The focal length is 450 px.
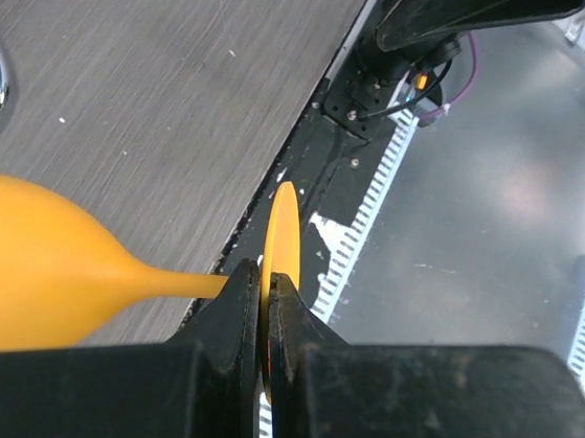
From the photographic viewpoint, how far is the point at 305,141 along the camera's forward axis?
1.644ft

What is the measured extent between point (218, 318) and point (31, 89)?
1.322ft

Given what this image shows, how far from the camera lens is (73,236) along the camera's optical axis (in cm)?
15.2

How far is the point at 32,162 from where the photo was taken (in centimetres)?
39.6

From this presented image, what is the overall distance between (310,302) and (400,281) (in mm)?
115

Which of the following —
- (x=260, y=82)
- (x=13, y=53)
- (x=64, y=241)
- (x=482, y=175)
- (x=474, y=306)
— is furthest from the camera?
(x=482, y=175)

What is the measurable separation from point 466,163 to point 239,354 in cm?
55.9

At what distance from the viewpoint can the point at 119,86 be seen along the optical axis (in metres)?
0.435

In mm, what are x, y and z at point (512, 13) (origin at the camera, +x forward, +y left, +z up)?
(185, -88, 83)

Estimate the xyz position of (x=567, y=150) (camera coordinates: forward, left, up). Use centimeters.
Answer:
(65.7, -39.3, 9.9)

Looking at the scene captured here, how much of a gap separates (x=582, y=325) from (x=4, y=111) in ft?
2.373

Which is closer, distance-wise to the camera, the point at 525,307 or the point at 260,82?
the point at 260,82

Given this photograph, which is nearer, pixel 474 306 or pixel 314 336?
pixel 314 336

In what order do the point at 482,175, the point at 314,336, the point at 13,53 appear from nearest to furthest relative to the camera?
the point at 314,336
the point at 13,53
the point at 482,175

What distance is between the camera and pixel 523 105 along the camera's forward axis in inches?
25.05

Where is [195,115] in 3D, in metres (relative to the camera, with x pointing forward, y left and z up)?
(0.459, 0.100, 0.106)

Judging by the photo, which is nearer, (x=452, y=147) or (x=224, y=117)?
(x=224, y=117)

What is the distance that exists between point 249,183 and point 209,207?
50 mm

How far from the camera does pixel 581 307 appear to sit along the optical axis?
0.621m

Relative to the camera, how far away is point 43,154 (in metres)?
0.401

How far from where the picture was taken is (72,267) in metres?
0.148

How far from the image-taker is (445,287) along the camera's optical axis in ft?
1.778

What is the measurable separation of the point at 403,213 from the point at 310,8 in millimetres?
263
